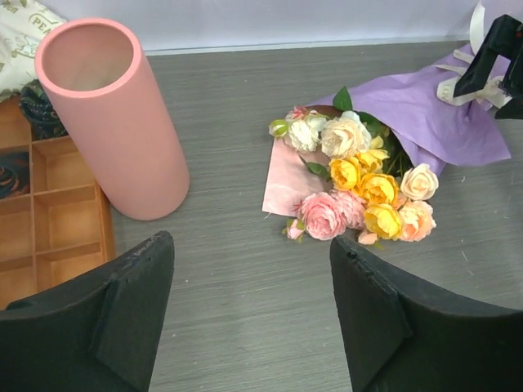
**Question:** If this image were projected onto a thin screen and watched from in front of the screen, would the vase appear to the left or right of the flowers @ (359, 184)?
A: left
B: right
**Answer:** A: left

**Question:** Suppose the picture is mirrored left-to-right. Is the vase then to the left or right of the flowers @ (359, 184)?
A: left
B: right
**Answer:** B: right

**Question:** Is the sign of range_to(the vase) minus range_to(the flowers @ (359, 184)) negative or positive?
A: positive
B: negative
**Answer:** B: negative

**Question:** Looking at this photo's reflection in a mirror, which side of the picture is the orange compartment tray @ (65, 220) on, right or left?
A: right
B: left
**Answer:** A: right

